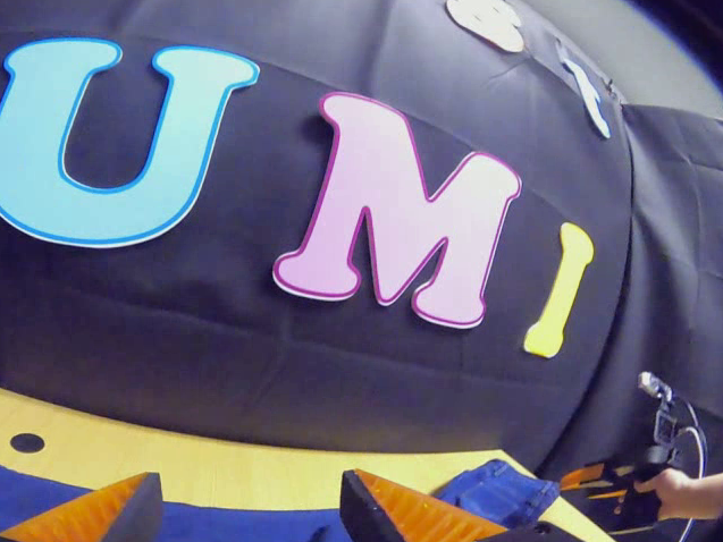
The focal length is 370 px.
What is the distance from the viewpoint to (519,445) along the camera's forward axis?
30.17 inches

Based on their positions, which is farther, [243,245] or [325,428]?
[325,428]

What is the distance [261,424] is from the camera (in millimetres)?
513

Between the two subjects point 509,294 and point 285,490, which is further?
point 509,294

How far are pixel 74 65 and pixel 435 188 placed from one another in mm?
524

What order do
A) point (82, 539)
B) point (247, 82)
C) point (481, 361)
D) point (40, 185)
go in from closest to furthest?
point (82, 539), point (40, 185), point (247, 82), point (481, 361)

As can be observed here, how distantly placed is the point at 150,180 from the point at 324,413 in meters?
0.464

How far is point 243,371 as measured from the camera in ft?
1.536

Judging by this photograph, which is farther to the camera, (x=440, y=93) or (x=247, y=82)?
(x=440, y=93)

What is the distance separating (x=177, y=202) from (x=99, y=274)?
14.3 cm

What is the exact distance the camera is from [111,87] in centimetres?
31.5

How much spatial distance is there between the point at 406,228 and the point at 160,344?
1.247 ft

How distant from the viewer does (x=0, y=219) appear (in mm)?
281

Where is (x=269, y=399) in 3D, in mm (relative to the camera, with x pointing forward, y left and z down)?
(499, 131, 219)

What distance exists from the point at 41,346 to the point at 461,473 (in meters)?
0.790

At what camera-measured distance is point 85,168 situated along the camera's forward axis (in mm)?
317

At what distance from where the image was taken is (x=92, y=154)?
319 millimetres

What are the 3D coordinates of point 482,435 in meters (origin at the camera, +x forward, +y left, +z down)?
(0.703, -0.297, 0.389)

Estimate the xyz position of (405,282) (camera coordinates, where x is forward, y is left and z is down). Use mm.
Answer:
(512, -63, 18)

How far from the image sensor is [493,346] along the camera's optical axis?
24.32 inches

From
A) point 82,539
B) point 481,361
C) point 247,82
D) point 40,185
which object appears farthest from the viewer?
point 481,361

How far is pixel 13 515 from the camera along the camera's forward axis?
0.156 meters

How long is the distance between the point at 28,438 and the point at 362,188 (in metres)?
0.622
